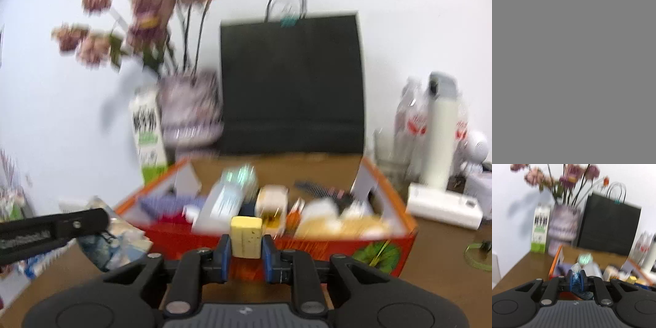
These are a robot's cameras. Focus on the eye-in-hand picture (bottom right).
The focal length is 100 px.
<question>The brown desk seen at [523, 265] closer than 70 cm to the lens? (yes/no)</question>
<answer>Yes.</answer>
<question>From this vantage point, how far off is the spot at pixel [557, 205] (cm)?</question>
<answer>40.5 cm.</answer>
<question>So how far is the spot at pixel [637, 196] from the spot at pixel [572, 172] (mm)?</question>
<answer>435 mm.</answer>
